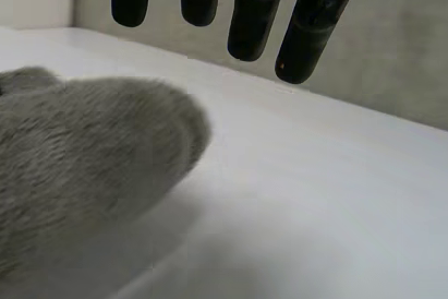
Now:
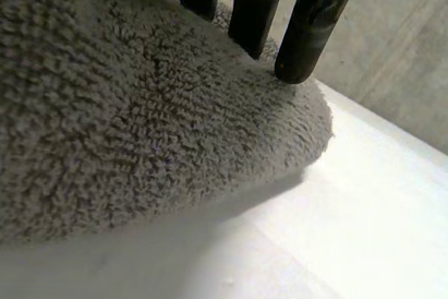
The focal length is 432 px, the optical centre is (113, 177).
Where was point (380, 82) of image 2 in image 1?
[374, 78]
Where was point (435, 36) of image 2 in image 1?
[414, 20]
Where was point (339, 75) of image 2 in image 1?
[330, 82]
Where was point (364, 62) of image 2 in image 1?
[351, 63]
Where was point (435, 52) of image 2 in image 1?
[420, 36]
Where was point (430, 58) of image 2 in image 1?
[416, 43]
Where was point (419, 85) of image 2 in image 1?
[414, 72]
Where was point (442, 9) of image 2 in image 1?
out of view
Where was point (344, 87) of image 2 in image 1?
[339, 92]
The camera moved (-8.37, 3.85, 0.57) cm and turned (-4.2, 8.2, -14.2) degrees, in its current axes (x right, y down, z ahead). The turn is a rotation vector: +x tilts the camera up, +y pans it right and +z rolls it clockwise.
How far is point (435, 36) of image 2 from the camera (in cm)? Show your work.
Same point in image 1: (414, 20)
Lens distortion: small
Without the rotation = (414, 20) rotated by (4.2, -8.2, 14.2) degrees = (366, 66)
Shift in x = 366 - 435 = -69 px
Pixels from centre = 366 - 113 = 253 px
Depth = (focal length * move right - pixels from centre * move ahead) / shift = (432 * (-8.37) - 253 * 0.57) / (-69) = (-3615.84 - 144.21) / (-69) = -3760.05 / (-69) = 54.5 cm
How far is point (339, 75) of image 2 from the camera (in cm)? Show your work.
Same point in image 1: (330, 82)
Lens distortion: small
Without the rotation = (330, 82) rotated by (4.2, -8.2, 14.2) degrees = (279, 102)
Shift in x = 279 - 339 = -60 px
Pixels from centre = 279 - 113 = 166 px
Depth = (focal length * move right - pixels from centre * move ahead) / shift = (432 * (-8.37) - 166 * 0.57) / (-60) = (-3615.84 - 94.62) / (-60) = -3710.46 / (-60) = 61.8 cm
